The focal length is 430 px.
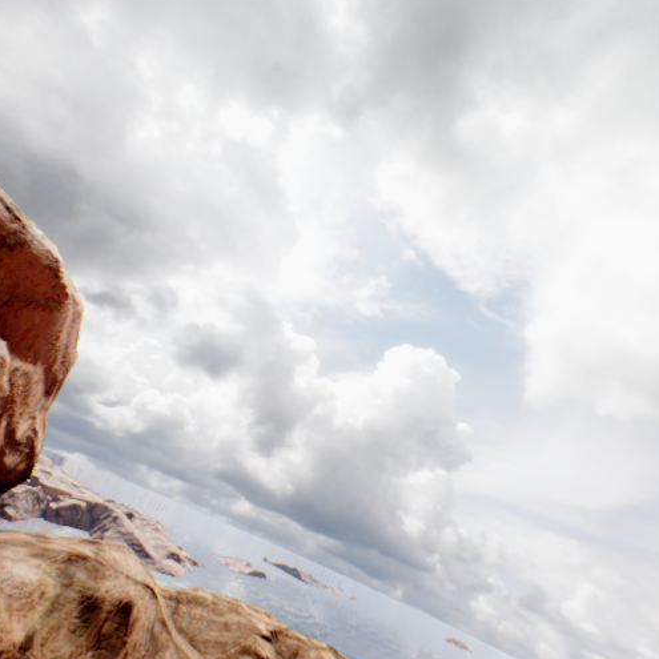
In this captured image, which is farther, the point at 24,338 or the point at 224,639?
the point at 224,639

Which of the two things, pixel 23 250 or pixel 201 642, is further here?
pixel 201 642

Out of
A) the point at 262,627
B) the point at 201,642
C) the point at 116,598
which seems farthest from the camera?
the point at 262,627

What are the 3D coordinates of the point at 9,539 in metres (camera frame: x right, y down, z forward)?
(-3.99, 2.63, 5.37)

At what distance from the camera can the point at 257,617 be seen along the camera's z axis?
353 inches

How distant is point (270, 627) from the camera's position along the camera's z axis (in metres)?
8.61

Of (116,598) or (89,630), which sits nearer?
(89,630)

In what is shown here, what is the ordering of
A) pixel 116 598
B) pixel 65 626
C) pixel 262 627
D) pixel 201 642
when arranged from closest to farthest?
pixel 65 626 → pixel 116 598 → pixel 201 642 → pixel 262 627

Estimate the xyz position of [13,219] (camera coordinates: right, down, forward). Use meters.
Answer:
(-3.80, -1.33, 5.20)

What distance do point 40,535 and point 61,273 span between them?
378cm

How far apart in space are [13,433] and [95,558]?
2.31 metres

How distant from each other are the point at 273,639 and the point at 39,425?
5.97 m

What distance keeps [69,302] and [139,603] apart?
407 centimetres

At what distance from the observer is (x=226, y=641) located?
7.69 m

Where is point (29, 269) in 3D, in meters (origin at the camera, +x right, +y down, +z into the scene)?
(-3.60, -0.72, 5.18)

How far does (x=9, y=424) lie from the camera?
4873 millimetres

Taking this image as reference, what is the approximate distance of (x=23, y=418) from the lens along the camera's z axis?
5233 mm

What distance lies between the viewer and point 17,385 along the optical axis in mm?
4921

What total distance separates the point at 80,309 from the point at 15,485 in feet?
8.14

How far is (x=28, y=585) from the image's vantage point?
15.4ft

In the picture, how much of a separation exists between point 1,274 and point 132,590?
436cm

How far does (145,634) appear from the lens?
536 cm

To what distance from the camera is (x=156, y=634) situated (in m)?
5.51
